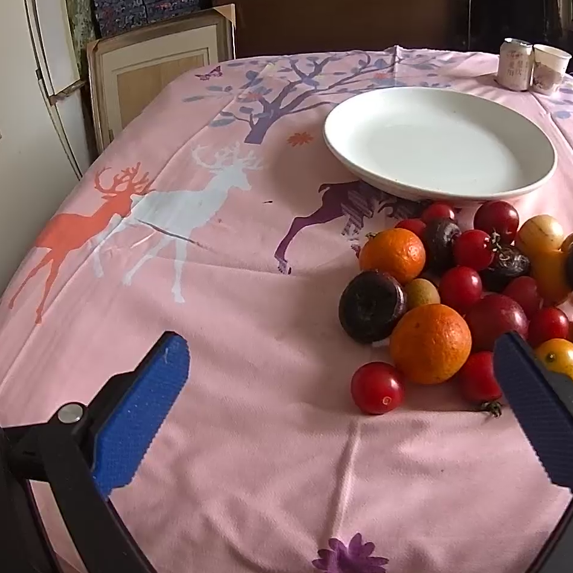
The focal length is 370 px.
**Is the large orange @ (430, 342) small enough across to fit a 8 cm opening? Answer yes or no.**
yes

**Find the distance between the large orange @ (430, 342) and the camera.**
18.5 cm

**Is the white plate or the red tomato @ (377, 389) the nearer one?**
the red tomato

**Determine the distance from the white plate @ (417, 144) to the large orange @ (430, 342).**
28.2 cm

